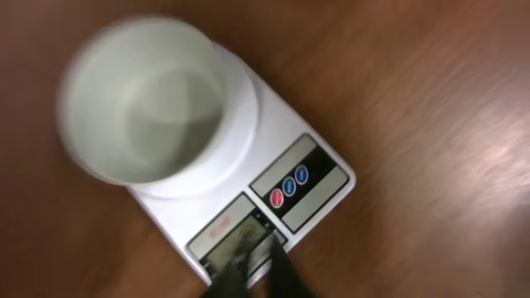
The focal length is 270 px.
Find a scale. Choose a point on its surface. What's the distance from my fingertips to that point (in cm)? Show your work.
Where the fingertips would meet: at (262, 244), depth ~ 9.5 cm
Scale: at (286, 180), depth ~ 22.8 cm
Ahead = object depth - fingertip depth = 22.8 - 9.5 = 13.3 cm
Right of the fingertips ~ 1.8 cm
Down from the fingertips ~ -0.7 cm
Distance = sqrt(ahead**2 + right**2 + down**2) = sqrt(13.3**2 + 1.8**2 + (-0.7)**2) = 13.4 cm
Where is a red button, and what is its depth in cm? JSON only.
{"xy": [277, 194], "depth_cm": 22.7}
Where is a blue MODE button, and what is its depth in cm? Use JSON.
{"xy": [301, 172], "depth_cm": 22.8}
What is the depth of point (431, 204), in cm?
23.1
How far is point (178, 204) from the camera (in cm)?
22.9
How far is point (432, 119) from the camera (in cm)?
24.4
